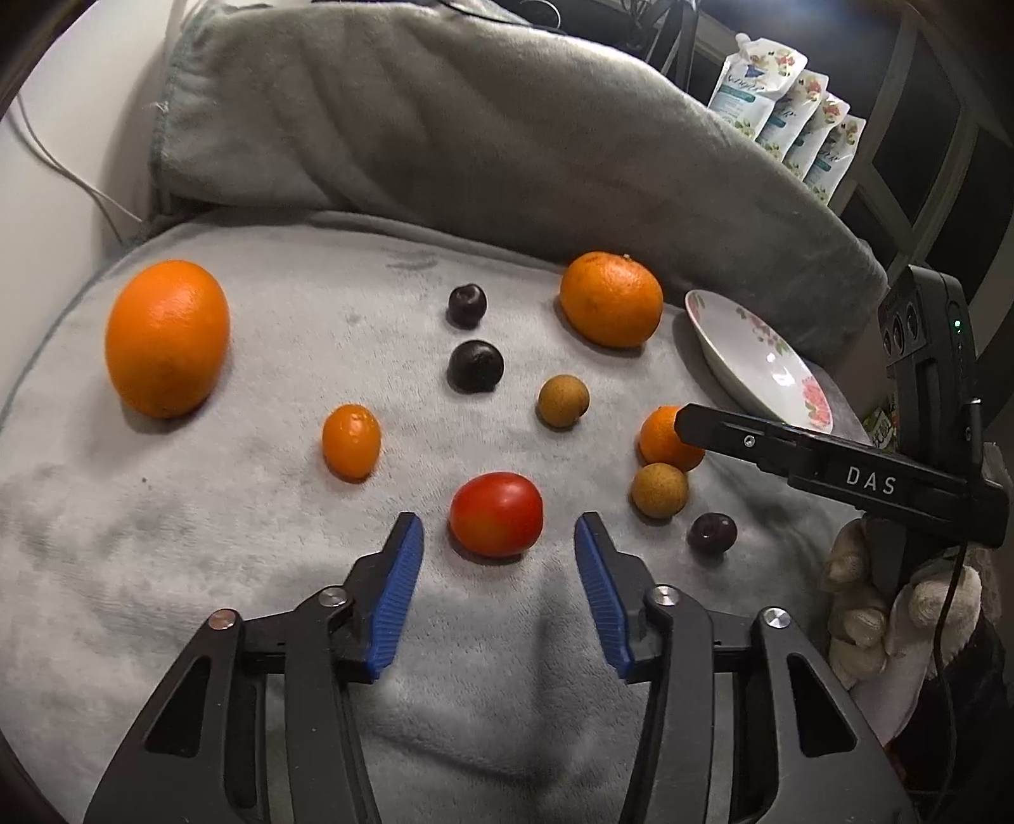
<question>Would a photo of the large orange at column 610, row 298 taken from the same distance as one of the red tomato at column 494, row 519 show it larger?</question>
<answer>yes</answer>
<question>For a product photo, which of the large orange at column 610, row 298 or the red tomato at column 494, row 519 would need the bigger light tent?</question>
<answer>the large orange</answer>
